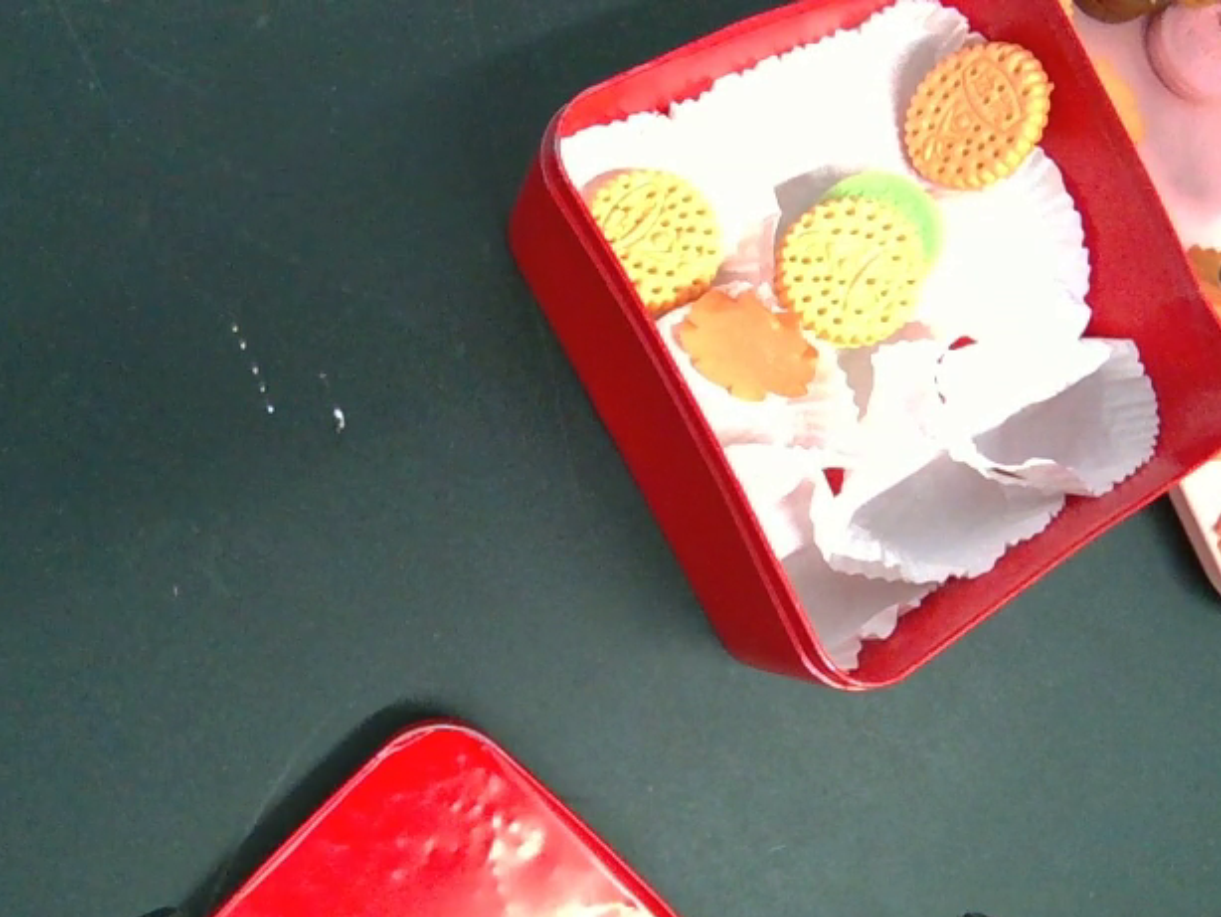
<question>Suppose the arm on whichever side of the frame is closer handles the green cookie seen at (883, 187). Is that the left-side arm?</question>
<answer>no</answer>
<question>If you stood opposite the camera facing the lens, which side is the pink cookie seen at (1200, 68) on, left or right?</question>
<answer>left</answer>
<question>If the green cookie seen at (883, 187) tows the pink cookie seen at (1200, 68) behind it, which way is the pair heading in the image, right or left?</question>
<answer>left</answer>
